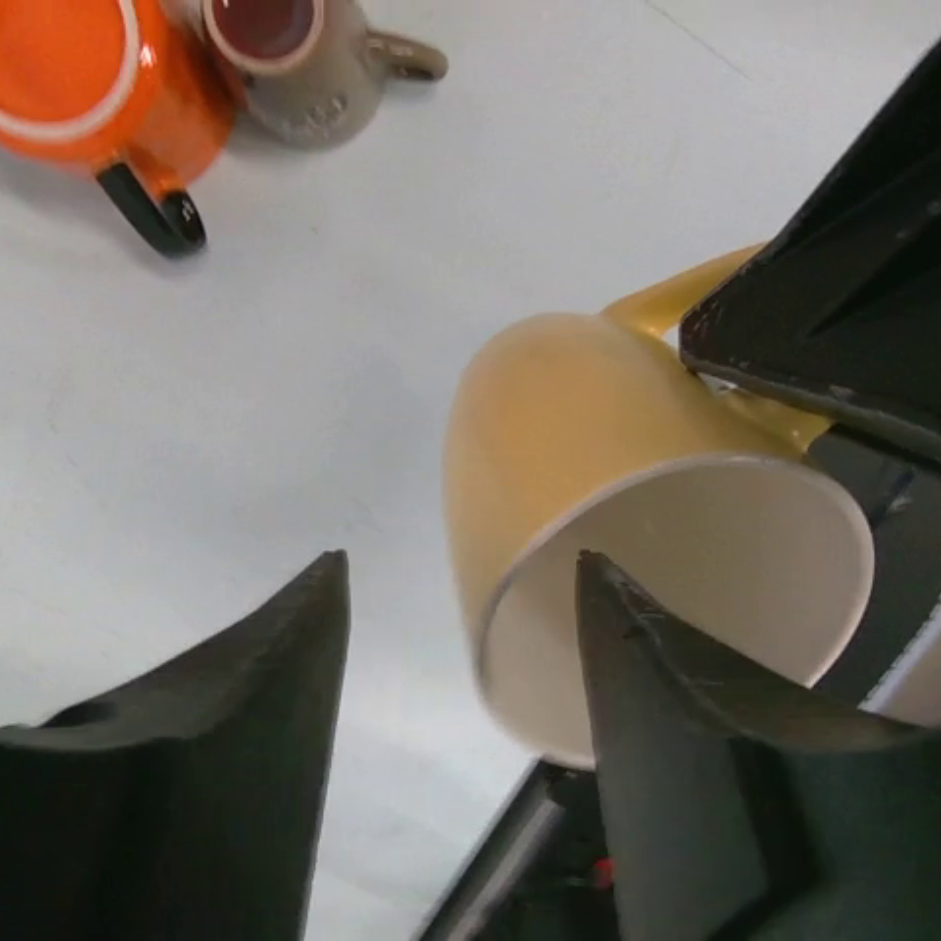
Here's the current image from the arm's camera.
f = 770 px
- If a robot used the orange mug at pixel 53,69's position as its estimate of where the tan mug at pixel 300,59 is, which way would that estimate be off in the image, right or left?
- left
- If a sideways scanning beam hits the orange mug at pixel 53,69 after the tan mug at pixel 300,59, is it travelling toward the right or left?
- left
